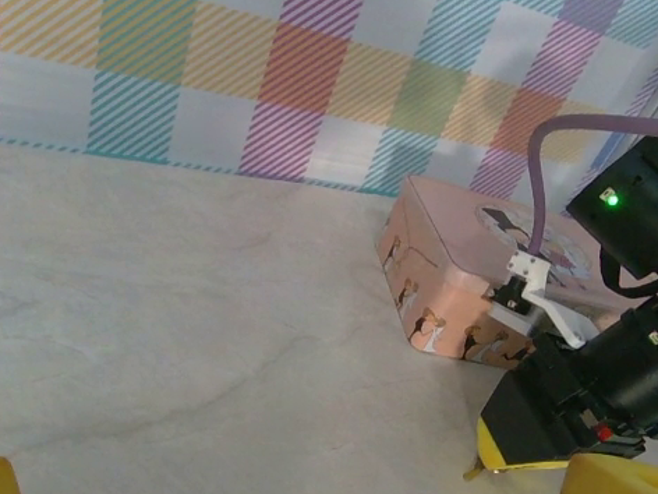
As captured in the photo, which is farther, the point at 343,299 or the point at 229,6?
the point at 229,6

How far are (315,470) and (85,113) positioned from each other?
0.44 metres

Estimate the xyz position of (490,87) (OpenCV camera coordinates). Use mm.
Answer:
(208, -207, 741)

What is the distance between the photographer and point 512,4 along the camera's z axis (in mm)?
686

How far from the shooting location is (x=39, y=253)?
405mm

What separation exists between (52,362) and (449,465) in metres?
0.27

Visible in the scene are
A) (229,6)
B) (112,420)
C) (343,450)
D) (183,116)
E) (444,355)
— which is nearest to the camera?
(112,420)

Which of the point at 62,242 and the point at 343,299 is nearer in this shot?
the point at 62,242

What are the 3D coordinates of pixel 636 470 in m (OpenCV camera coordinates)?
(0.047, 0.034, 0.085)

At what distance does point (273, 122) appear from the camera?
2.135 feet

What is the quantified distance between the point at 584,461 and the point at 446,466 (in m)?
0.30

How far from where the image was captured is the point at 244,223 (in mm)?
547

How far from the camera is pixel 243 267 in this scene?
0.48 meters

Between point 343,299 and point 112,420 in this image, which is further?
point 343,299

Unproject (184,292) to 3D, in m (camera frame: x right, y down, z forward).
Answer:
(-0.115, 0.036, 0.427)

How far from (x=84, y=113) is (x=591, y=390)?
522mm

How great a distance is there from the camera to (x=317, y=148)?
0.69 meters

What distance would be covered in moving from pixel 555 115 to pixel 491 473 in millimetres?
592

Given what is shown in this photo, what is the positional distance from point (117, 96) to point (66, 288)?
0.26 metres

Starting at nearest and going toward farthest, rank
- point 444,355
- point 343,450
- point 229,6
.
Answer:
point 343,450 → point 444,355 → point 229,6

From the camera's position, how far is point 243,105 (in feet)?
2.05

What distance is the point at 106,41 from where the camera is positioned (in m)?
0.53

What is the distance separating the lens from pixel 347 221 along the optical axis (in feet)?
2.08
